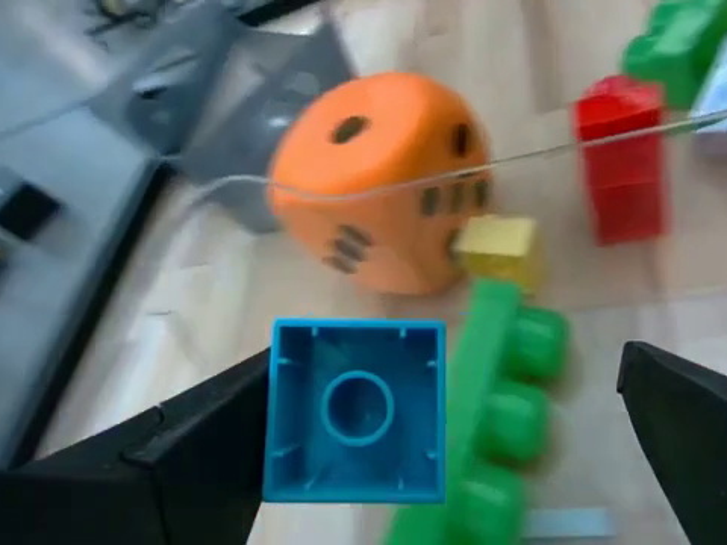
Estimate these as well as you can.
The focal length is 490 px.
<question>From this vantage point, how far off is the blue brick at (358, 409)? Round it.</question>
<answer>0.09m from the camera.</answer>
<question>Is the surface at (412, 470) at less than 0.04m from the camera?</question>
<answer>no</answer>
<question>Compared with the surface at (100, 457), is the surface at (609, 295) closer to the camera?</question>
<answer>no</answer>
